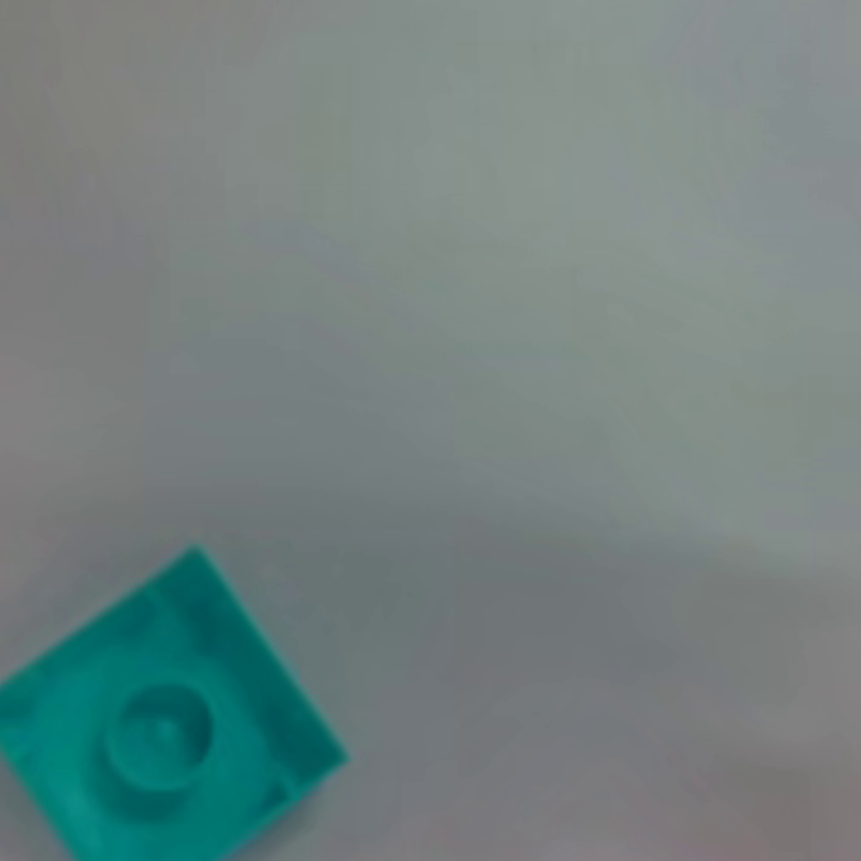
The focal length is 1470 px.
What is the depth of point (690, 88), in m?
0.215
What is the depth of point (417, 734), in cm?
18.8
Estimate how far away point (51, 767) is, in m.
0.174
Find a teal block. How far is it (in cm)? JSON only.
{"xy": [160, 736], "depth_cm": 17.8}
